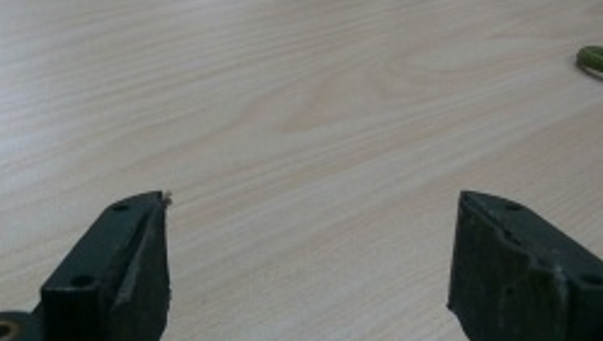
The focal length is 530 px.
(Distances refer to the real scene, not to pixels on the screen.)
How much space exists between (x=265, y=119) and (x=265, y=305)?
0.093 metres

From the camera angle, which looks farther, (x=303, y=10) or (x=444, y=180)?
(x=303, y=10)

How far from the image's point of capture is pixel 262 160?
0.674ft

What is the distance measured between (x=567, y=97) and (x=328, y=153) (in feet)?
0.450

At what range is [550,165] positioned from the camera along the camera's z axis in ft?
0.747

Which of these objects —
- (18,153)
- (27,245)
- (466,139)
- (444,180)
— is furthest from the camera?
(466,139)

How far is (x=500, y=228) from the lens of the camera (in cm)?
8.9

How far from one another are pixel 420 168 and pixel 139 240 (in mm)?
151

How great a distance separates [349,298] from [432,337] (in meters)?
0.027

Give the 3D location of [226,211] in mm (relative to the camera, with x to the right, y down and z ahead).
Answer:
(-27, 15, 183)

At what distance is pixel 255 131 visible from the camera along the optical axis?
0.218 m

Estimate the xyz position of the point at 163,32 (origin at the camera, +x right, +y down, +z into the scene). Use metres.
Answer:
(-0.071, -0.071, 0.269)

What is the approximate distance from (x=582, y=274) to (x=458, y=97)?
0.638ft

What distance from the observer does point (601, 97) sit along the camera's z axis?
0.901ft

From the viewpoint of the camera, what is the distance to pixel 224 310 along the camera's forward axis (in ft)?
0.504

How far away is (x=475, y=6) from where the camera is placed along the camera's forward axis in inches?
13.37

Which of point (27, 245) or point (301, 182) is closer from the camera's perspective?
point (27, 245)

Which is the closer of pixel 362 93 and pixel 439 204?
pixel 439 204

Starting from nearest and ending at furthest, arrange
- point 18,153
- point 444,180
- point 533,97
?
point 18,153
point 444,180
point 533,97

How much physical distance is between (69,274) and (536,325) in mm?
66

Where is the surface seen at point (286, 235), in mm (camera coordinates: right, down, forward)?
(-5, 22, 178)

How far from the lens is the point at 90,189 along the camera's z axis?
182 millimetres

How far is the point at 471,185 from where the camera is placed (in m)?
0.211
